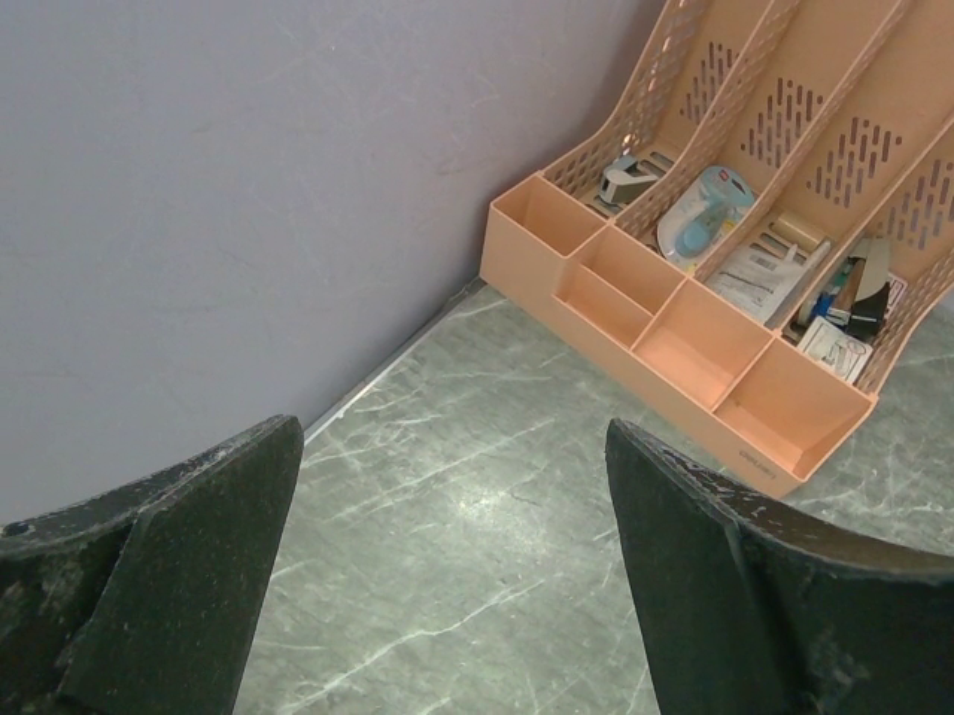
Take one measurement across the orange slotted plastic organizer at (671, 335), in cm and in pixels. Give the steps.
Physical size ≈ 33.0 cm
Edge pixels: (632, 75), (932, 306)
Size in the image = sqrt((932 - 632)^2 + (306 - 75)^2) = 379 px
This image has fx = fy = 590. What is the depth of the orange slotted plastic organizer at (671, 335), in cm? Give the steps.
Distance from the camera = focal length * physical size / size in the image = 590 * 33.0 / 379 = 51.4 cm
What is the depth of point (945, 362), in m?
0.57
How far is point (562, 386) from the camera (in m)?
0.50
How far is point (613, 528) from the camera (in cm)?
43.6
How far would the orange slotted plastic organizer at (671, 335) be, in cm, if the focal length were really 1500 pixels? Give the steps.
Distance from the camera = focal length * physical size / size in the image = 1500 * 33.0 / 379 = 130.6 cm
